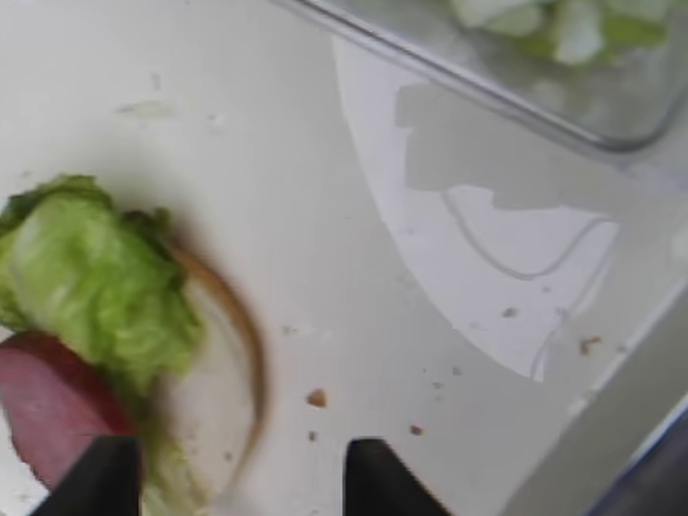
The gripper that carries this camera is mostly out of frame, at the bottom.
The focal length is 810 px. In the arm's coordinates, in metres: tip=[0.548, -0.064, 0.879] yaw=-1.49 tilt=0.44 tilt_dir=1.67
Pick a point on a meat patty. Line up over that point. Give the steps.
Meat patty: pixel (59, 403)
Spot straight below the gripper: (411, 272)
Error right in the picture ~ -0.082 m
Error up in the picture ~ -0.038 m
Picture right, in the arm's axes = (cos(yaw), sin(yaw)) = (cos(-1.49), sin(-1.49)) = (0.081, -0.997)
Picture up, in the arm's axes = (-sin(yaw), cos(yaw)) = (0.997, 0.081)
Move = error right * picture right + error up * picture up = -0.082 * (0.081, -0.997) + (-0.038) * (0.997, 0.081) = (-0.045, 0.079) m
Goal = tip + move = (0.548, -0.064) + (-0.045, 0.079) = (0.503, 0.015) m
Length of the move = sqrt((-0.045)**2 + 0.079**2) = 0.091 m
Lined up to begin with (within 0.02 m)? 0.091 >= 0.02, so no
